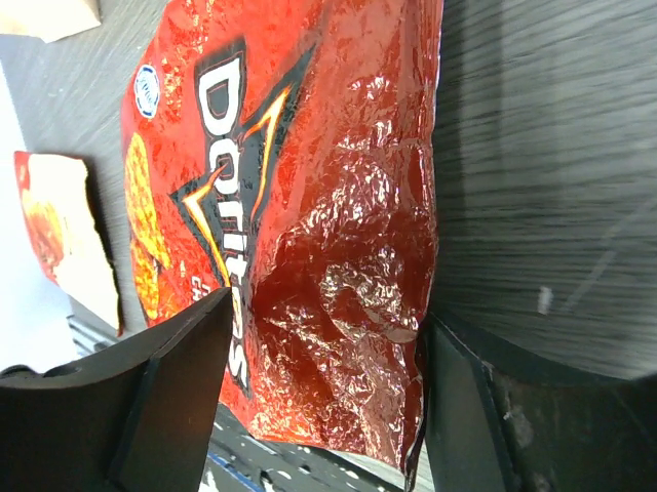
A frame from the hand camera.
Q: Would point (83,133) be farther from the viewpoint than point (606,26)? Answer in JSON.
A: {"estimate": true}
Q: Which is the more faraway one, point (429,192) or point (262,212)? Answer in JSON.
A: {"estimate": "point (262,212)"}
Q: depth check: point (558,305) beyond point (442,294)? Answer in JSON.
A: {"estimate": false}
